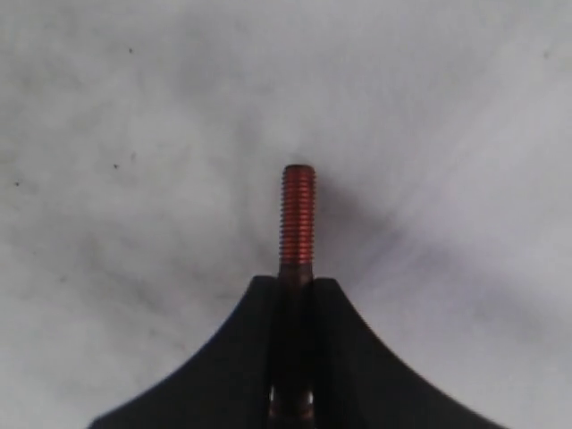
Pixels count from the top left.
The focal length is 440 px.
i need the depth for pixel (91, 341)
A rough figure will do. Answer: About 0.16 metres
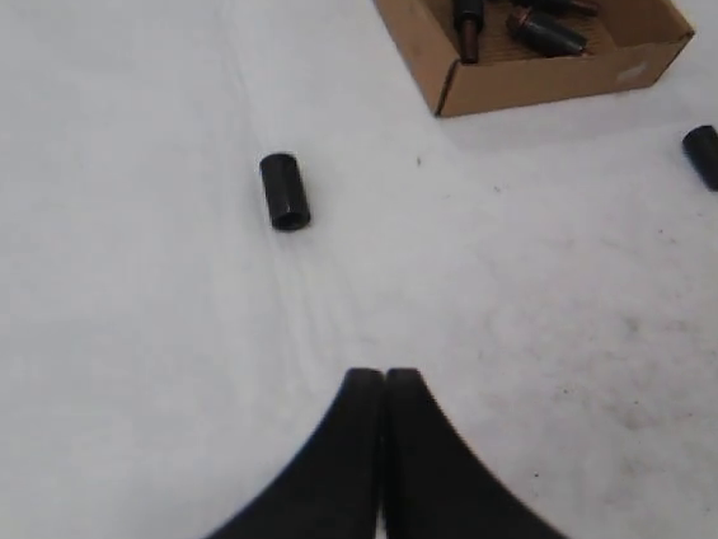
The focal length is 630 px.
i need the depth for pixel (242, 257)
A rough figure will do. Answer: About 0.27 metres
